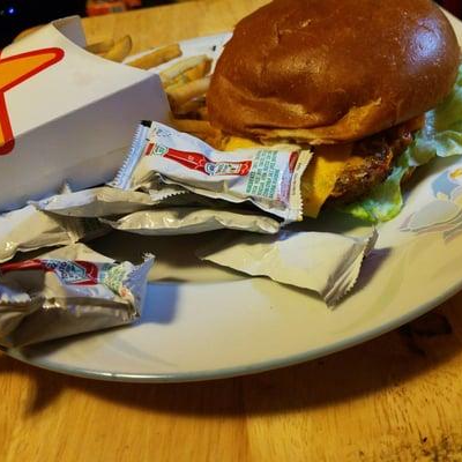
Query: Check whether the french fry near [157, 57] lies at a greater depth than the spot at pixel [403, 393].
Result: Yes
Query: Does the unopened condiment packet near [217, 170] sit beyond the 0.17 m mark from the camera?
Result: Yes
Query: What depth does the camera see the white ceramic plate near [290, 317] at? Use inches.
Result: Seen from the camera, the white ceramic plate near [290, 317] lies at a depth of 14.3 in.
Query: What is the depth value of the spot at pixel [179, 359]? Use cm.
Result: Looking through the camera, the spot at pixel [179, 359] is about 35.0 cm away.
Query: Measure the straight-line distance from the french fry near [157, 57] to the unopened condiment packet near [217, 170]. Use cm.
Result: The unopened condiment packet near [217, 170] lies at a distance from the french fry near [157, 57] of about 15.3 cm.
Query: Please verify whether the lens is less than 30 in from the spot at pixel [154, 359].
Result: Yes
